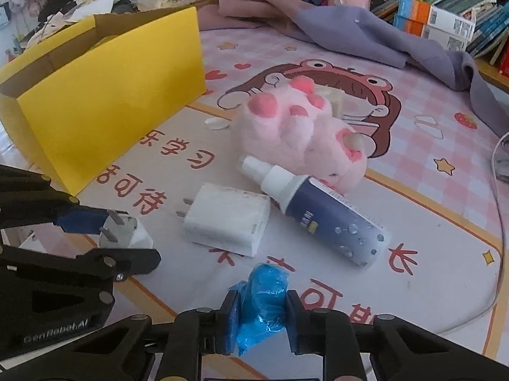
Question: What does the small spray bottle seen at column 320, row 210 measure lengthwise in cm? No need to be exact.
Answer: 11

